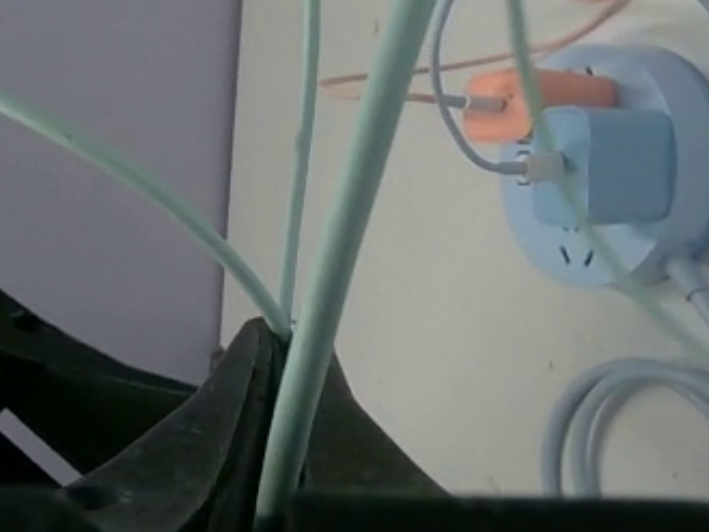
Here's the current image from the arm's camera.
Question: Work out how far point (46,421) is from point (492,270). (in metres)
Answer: Around 0.275m.

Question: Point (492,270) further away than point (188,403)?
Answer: yes

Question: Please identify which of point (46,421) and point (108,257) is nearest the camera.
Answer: I'd say point (46,421).

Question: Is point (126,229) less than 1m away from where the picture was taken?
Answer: yes

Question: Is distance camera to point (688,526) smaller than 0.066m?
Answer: yes

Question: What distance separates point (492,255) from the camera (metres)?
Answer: Close to 0.447m.

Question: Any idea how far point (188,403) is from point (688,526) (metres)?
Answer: Estimated: 0.075m.

